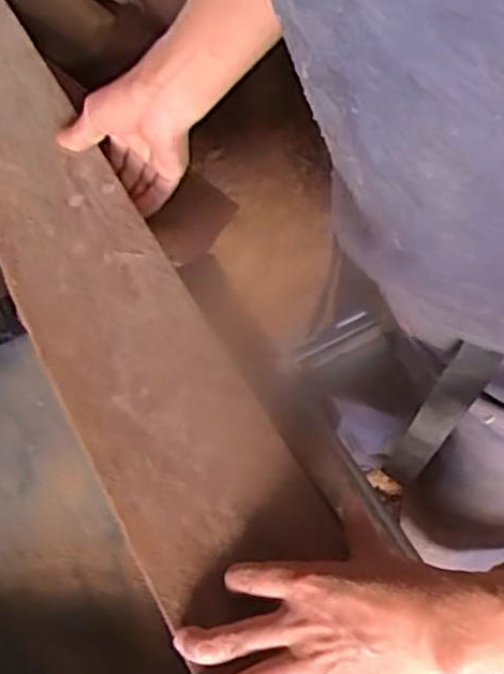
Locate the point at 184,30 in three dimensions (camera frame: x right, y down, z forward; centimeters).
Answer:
(-4.5, -22.7, 59.8)

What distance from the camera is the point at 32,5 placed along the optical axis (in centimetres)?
137.2

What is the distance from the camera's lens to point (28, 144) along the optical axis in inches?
29.49

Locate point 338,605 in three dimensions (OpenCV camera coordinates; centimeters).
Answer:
(5.2, 16.0, 40.2)

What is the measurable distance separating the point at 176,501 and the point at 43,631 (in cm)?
13.9

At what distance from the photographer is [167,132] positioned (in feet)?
2.20

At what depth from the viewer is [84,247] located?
0.65 meters

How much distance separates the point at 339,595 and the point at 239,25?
0.44m

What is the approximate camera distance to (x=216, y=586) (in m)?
0.47

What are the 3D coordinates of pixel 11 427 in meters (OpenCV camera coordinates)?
(-0.194, 0.080, 0.617)

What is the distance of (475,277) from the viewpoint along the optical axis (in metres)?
0.33

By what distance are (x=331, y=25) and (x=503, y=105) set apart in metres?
0.10

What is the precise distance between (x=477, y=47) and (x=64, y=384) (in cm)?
40.8

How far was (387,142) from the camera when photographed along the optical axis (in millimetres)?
317

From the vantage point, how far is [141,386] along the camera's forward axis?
565mm

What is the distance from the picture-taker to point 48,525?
0.56 m

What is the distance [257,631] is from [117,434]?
0.19m

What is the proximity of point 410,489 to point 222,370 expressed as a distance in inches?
9.83
